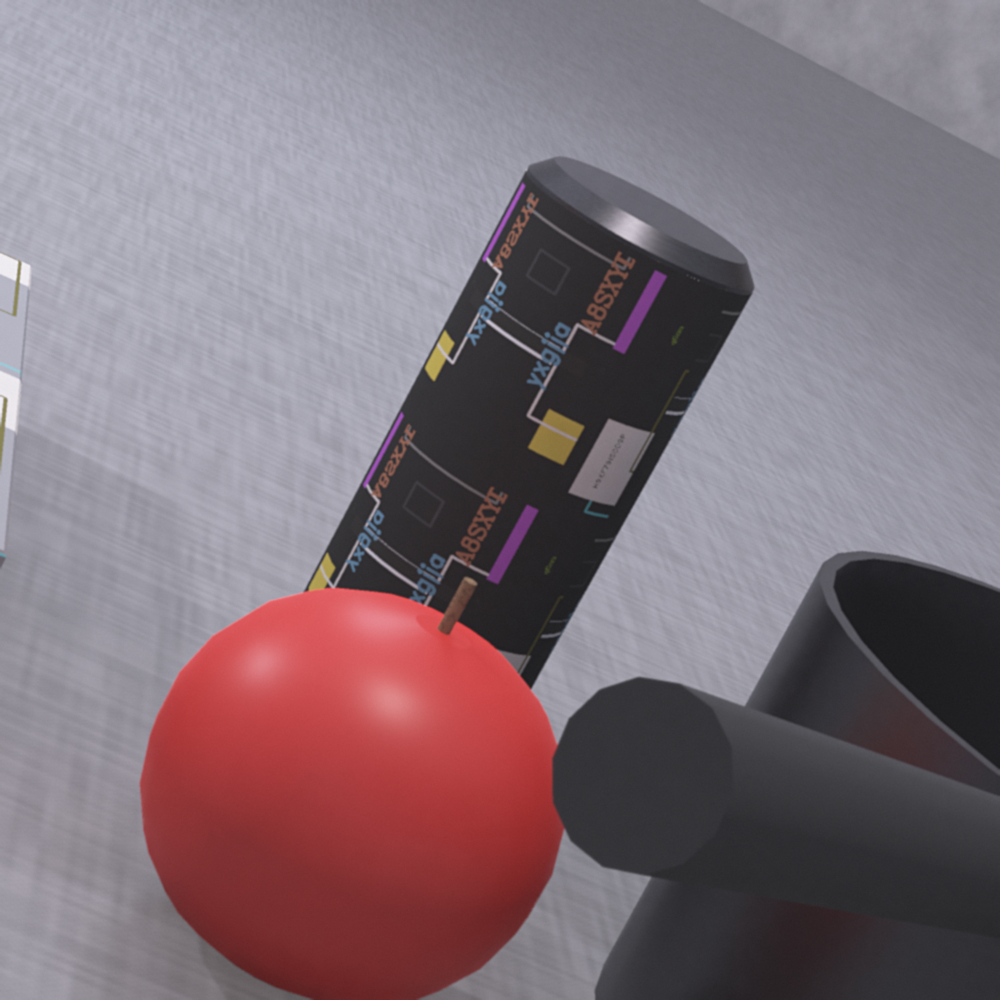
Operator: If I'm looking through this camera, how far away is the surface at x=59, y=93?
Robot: The depth is 41.7 inches.
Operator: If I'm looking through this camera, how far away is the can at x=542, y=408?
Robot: The depth is 21.5 inches.
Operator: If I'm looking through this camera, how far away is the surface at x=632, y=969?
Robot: The depth is 20.5 inches.
